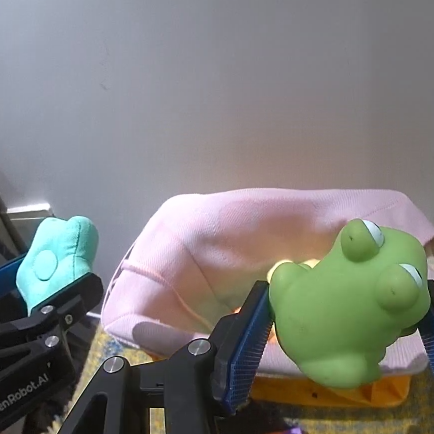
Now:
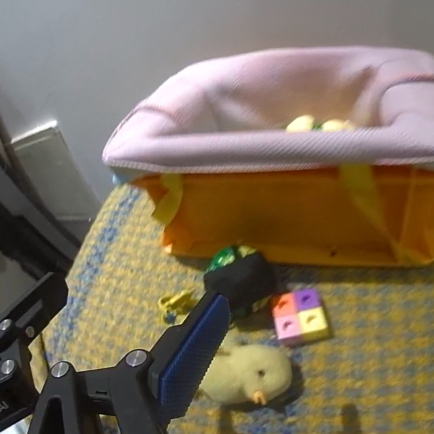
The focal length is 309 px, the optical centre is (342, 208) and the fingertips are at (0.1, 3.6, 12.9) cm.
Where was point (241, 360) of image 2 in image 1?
out of view
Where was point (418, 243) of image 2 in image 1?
[389, 386]
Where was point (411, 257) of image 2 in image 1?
[382, 398]
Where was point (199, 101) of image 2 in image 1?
[181, 255]
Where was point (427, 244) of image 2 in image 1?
[397, 387]
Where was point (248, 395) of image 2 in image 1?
out of view
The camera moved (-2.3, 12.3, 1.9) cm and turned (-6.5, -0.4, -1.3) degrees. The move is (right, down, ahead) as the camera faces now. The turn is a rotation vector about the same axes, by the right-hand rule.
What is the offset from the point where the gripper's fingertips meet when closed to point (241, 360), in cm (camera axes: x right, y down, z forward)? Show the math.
In image 1: out of view, so can't triangulate
Estimated depth ≈ 18.5 cm
Right of the camera ≈ -6.9 cm
Down from the camera ≈ 10.4 cm
From the fingertips = (right, down, depth) - fingertips = (-6.9, 10.4, 18.5) - (0.1, 3.6, 12.9) = (-7.0, 6.8, 5.6) cm
Is that point where the fingertips would close? no
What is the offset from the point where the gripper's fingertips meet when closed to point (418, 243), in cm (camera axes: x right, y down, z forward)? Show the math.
In image 1: (389, 386)
Lens distortion: too large to triangulate
Estimated depth ≈ 27.5 cm
Right of the camera ≈ 7.0 cm
Down from the camera ≈ 3.2 cm
From the fingertips = (right, down, depth) - fingertips = (7.0, 3.2, 27.5) - (0.1, 3.6, 12.9) = (6.9, -0.4, 14.6) cm
Is that point where the fingertips would close? no
